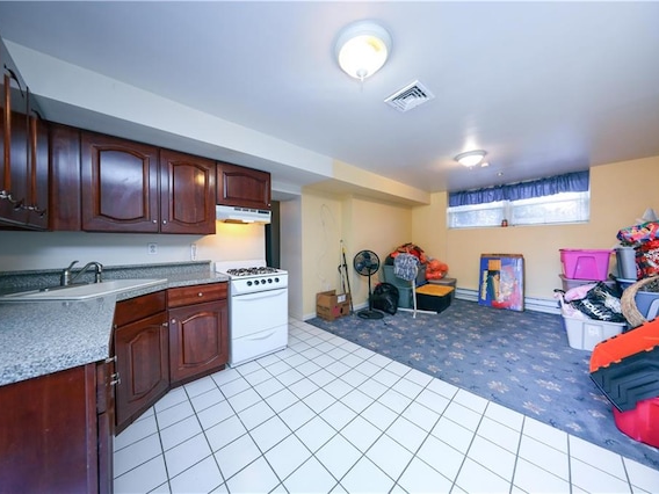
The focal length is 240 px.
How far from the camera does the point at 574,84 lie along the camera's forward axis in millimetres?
1563

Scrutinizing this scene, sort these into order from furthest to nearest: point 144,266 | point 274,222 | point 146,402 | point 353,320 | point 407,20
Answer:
point 274,222 > point 353,320 > point 144,266 > point 146,402 > point 407,20

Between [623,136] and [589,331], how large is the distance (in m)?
2.01

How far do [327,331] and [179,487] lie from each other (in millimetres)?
2095

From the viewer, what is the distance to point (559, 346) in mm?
2544

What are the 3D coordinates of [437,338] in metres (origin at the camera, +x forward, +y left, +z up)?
(2.84, -1.32, -1.10)

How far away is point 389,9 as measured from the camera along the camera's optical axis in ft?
3.63

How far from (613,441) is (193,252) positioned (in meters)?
3.54

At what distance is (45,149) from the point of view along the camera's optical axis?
64.9 inches

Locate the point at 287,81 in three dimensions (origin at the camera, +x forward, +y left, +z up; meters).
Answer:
(1.61, 0.28, 1.11)

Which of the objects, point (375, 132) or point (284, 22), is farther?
point (375, 132)

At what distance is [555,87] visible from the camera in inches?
63.2

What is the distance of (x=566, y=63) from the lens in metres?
1.39

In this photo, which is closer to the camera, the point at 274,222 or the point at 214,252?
the point at 214,252

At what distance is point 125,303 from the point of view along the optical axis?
1556 mm

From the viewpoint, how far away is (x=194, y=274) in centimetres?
246

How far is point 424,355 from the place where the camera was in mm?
2426

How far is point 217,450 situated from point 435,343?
2262 millimetres

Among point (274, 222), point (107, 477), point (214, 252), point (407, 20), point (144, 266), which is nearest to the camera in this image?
point (107, 477)

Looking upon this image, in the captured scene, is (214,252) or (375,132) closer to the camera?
(375,132)

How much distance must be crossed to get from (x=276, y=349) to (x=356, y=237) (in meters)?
2.22

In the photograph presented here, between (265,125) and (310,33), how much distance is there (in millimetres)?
1044

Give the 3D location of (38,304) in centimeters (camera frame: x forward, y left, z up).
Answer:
(133, 154, -31)
